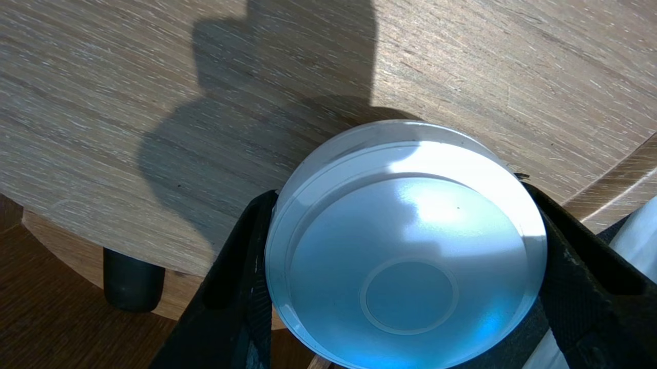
Depth of the surface at [438, 204] from the viewer?
Answer:
Roughly 7.2 cm.
What is the Euclidean distance between the surface at [297, 64] and the surface at [398, 218]?
Answer:
Roughly 7.7 cm.
depth of the surface at [178, 193]
Answer:
Roughly 14.9 cm.
Which one's further back, the surface at [81, 202] or the surface at [297, 64]?
Answer:
The surface at [81, 202].
